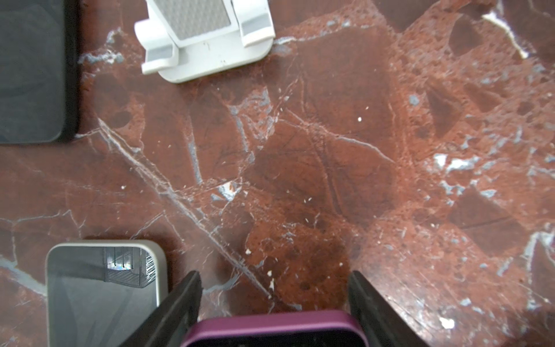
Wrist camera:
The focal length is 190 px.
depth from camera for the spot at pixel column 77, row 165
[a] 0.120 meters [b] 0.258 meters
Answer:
a
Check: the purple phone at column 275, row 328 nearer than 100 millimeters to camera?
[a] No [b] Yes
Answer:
b
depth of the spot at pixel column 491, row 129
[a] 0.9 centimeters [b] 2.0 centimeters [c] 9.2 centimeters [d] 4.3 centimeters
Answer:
c
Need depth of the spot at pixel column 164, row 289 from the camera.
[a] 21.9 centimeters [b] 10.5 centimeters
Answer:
b
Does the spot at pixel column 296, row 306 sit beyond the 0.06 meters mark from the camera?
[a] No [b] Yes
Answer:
b
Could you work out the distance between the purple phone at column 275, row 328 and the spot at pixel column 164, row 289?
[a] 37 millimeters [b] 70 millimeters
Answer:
b
